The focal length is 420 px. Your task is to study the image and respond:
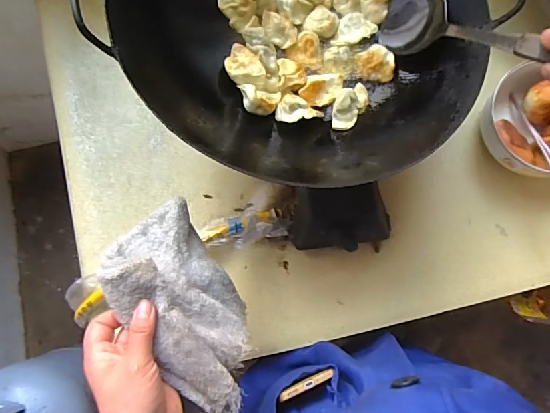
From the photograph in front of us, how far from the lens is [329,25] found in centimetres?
58.8

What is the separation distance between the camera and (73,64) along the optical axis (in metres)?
0.71

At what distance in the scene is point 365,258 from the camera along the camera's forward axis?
658 mm

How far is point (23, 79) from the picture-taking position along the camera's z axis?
1.06 m

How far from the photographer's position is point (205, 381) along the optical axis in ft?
1.31

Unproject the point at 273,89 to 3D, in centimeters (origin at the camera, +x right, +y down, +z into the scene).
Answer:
(-0.2, -16.3, 58.2)

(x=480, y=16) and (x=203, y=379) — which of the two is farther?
(x=480, y=16)

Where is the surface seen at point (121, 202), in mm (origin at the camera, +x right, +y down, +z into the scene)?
(-246, -8, 676)

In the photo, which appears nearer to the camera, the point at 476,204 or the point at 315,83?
the point at 315,83

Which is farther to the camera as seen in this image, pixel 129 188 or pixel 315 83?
pixel 129 188

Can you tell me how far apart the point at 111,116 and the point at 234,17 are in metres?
0.28

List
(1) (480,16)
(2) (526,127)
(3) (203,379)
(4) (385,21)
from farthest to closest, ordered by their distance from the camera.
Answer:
(2) (526,127) → (4) (385,21) → (1) (480,16) → (3) (203,379)

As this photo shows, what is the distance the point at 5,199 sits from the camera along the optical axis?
1300 millimetres

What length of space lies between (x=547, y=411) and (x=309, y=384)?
3.728 feet

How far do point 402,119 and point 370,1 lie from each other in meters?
0.18

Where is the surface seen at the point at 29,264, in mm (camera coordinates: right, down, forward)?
(-780, 181, 1347)

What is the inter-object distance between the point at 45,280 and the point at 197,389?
1.18m

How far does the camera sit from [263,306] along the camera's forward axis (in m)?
0.64

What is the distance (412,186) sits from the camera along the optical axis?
2.184 feet

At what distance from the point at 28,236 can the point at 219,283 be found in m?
1.14

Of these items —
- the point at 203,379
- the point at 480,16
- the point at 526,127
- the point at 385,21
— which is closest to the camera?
the point at 203,379

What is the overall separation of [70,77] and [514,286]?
0.79m

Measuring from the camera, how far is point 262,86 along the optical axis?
1.861ft
